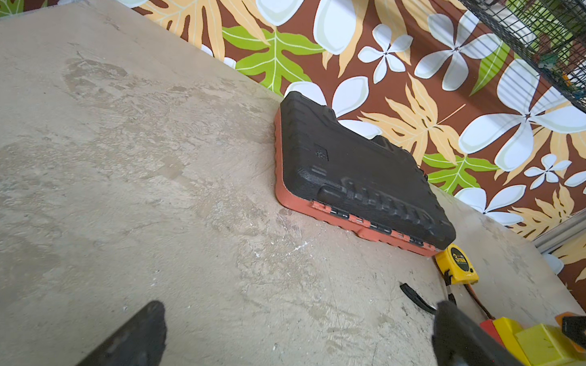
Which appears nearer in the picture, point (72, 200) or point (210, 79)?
point (72, 200)

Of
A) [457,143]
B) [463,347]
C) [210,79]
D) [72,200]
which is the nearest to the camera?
[463,347]

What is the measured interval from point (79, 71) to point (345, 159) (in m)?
0.32

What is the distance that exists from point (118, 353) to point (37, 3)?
20.67 inches

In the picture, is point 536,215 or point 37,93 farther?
point 536,215

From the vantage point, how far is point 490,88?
524mm

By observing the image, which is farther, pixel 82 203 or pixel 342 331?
pixel 342 331

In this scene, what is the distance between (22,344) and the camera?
0.502 feet

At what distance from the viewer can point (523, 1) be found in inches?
16.71

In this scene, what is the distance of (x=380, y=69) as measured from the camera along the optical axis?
1.687 feet

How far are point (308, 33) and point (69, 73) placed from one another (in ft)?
1.19

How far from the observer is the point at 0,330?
0.497ft

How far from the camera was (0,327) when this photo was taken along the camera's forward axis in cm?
15.2

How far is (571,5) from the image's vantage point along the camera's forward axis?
41.1cm

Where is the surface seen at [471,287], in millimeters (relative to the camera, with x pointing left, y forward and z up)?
(-280, 427, -151)

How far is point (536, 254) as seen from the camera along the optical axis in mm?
696

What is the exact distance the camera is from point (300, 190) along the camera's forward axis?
29.3cm

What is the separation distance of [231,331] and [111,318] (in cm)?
7.9

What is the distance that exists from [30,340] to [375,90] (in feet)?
1.83

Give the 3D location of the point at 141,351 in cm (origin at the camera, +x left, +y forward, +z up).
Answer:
(4.4, 8.3, -4.5)

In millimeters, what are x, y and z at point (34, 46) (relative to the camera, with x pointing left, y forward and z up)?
(269, 281, 134)

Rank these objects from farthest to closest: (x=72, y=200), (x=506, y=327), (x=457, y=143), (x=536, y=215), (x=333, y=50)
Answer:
(x=536, y=215), (x=457, y=143), (x=333, y=50), (x=506, y=327), (x=72, y=200)

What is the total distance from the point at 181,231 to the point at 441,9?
519mm
